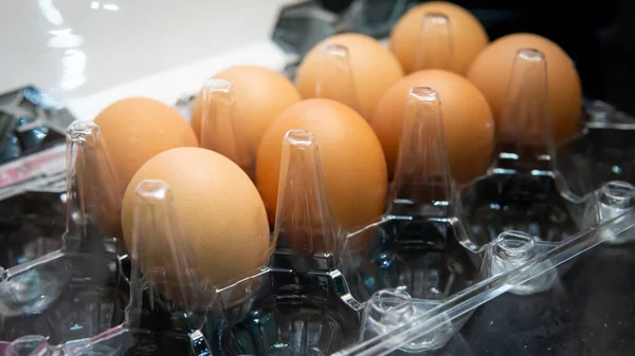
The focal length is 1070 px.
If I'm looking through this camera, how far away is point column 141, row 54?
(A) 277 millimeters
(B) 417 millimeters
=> (B) 417 millimeters
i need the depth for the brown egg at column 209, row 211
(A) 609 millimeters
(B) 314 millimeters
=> (B) 314 millimeters
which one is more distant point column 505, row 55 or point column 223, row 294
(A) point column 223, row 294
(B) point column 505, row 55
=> (B) point column 505, row 55
